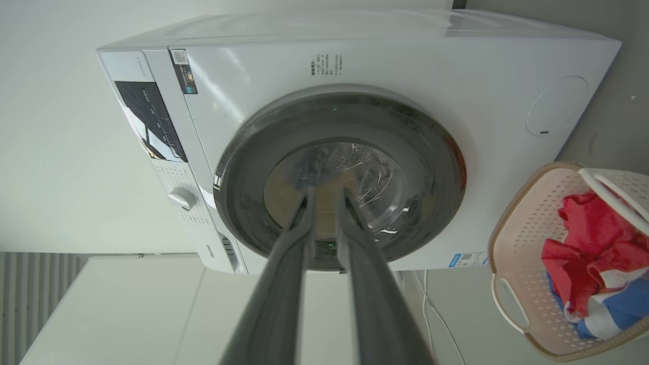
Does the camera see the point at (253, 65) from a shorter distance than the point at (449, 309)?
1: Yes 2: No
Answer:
1
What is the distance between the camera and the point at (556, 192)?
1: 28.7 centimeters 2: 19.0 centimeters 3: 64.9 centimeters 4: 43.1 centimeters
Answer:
4
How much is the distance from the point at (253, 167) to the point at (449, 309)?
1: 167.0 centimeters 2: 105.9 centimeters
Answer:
2
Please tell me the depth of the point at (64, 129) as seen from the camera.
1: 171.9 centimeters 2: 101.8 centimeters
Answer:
2
